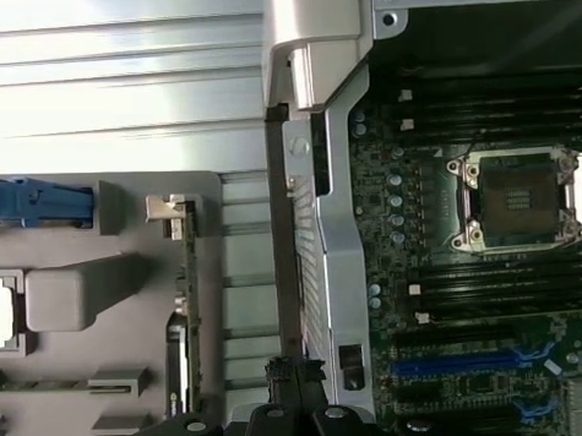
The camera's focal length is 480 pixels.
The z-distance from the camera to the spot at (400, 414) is 0.355m.
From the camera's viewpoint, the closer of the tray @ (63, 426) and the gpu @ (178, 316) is the gpu.
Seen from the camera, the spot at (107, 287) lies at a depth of 0.264m.
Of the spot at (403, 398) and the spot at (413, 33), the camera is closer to the spot at (413, 33).
